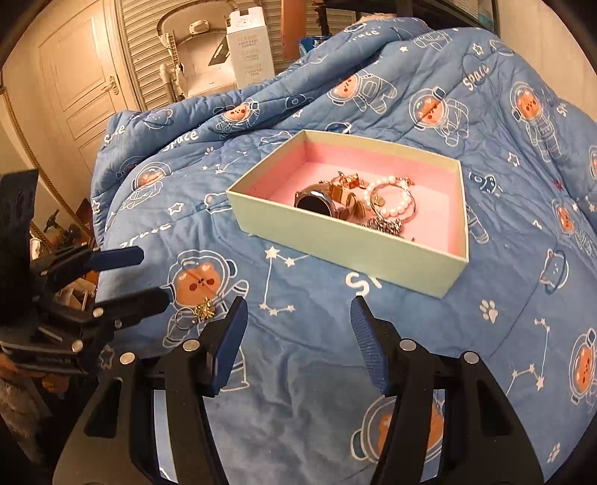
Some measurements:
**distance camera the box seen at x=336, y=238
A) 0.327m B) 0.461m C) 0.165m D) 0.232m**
C

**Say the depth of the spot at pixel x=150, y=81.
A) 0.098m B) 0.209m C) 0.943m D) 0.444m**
C

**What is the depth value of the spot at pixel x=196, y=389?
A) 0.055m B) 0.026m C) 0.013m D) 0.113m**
A

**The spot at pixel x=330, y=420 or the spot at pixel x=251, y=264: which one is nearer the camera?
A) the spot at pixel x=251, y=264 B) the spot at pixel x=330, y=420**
B

